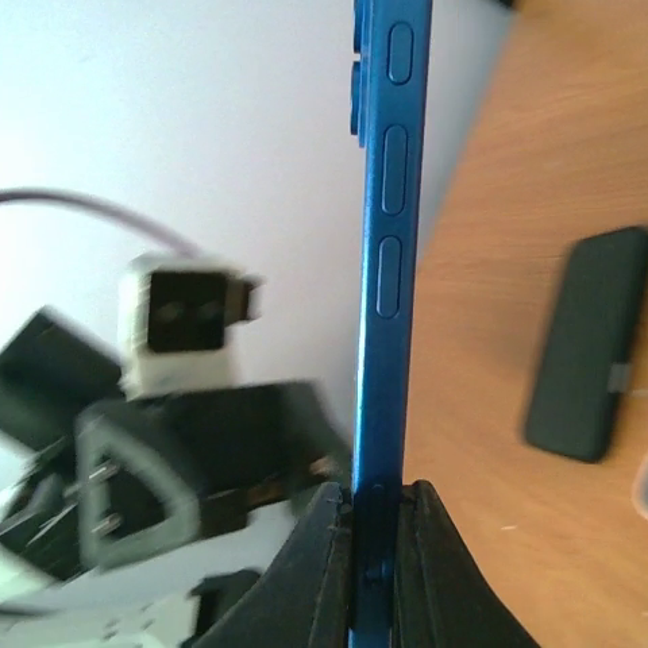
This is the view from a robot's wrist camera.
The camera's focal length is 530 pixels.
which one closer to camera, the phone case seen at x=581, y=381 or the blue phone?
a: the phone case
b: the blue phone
b
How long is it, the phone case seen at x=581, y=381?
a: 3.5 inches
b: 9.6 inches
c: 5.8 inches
c
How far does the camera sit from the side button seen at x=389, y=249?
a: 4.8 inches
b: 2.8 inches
b
